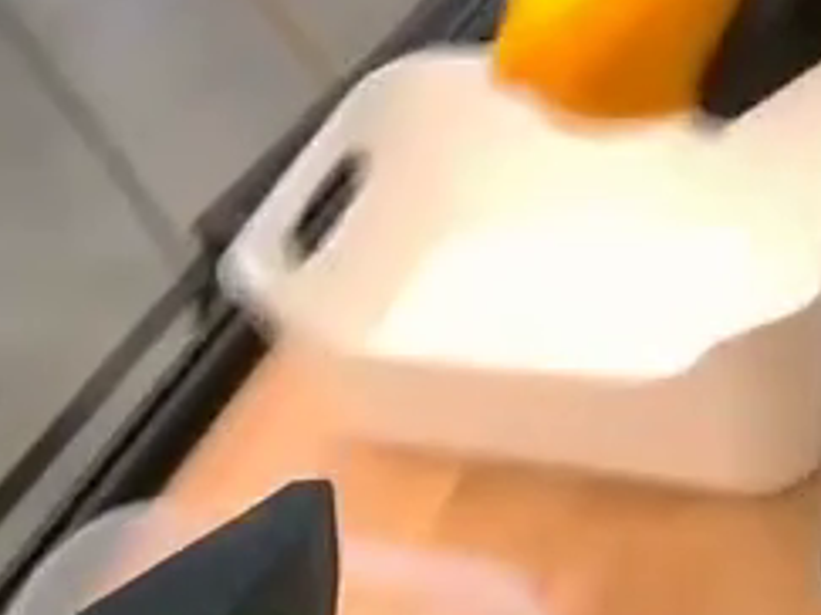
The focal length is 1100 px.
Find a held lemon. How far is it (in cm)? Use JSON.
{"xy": [623, 1], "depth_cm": 26.3}
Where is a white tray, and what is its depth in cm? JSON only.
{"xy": [562, 319], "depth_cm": 41.9}
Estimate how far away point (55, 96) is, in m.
2.775
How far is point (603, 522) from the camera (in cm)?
34.8
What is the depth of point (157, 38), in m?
2.860
